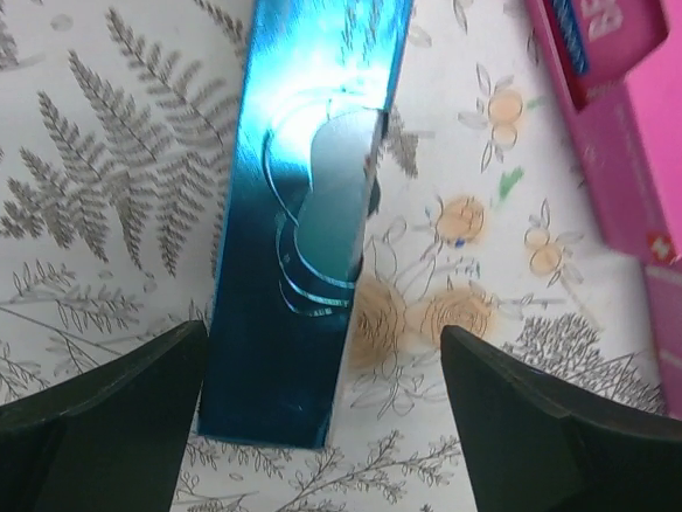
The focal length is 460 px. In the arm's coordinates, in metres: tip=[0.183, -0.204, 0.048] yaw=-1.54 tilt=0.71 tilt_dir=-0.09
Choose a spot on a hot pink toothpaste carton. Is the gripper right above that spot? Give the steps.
Hot pink toothpaste carton: pixel (634, 99)
Where the gripper would land: (321, 335)
Gap right in the image: about 0.092 m
Gap up in the image: about 0.073 m
Image right, in the arm's axes = (cos(yaw), sin(yaw)) = (cos(-1.54), sin(-1.54)) = (0.031, -1.000)
Image up, in the arm's axes = (-sin(yaw), cos(yaw)) = (1.000, 0.031)
Move = gap right * image right + gap up * image up = 0.092 * (0.031, -1.000) + 0.073 * (1.000, 0.031) = (0.076, -0.090) m
Target = tip + move = (0.183, -0.204) + (0.076, -0.090) = (0.259, -0.294) m
Length of the move = sqrt(0.076^2 + (-0.090)^2) = 0.118 m
Lined up (within 0.02 m)? 0.118 >= 0.02, so no
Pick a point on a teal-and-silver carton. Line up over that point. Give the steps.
Teal-and-silver carton: pixel (326, 53)
Where the gripper would land: (321, 335)
Gap right in the image: about -0.001 m
Gap up in the image: about 0.080 m
Image right, in the arm's axes = (cos(yaw), sin(yaw)) = (cos(-1.54), sin(-1.54)) = (0.031, -1.000)
Image up, in the arm's axes = (-sin(yaw), cos(yaw)) = (1.000, 0.031)
Move = gap right * image right + gap up * image up = -0.001 * (0.031, -1.000) + 0.080 * (1.000, 0.031) = (0.080, 0.003) m
Target = tip + move = (0.183, -0.204) + (0.080, 0.003) = (0.263, -0.201) m
Length of the move = sqrt(0.080^2 + 0.003^2) = 0.080 m
Lined up to begin with (within 0.02 m)? 0.080 >= 0.02, so no
